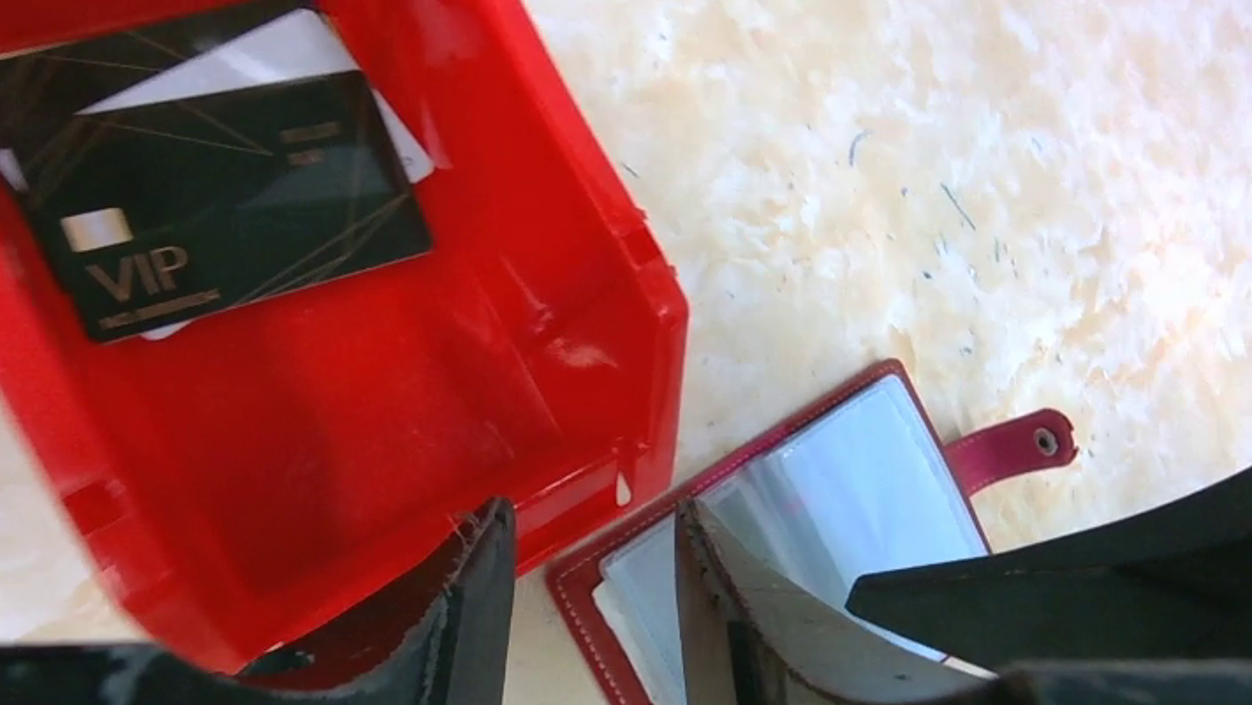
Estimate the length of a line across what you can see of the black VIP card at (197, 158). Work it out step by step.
Actual span ≈ 8.8 cm
Edges: (23, 209), (381, 105)
Span in pixels = √((381 - 23)² + (209 - 105)²) = 373 px
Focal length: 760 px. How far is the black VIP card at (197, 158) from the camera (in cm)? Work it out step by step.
Depth = focal length · actual span / span in pixels = 760 · 8.8 / 373 = 17.9 cm
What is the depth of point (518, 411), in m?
0.228
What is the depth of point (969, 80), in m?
0.333
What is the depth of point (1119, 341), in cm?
34.3
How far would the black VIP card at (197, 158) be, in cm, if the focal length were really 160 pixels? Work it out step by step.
Depth = focal length · actual span / span in pixels = 160 · 8.8 / 373 = 3.8 cm
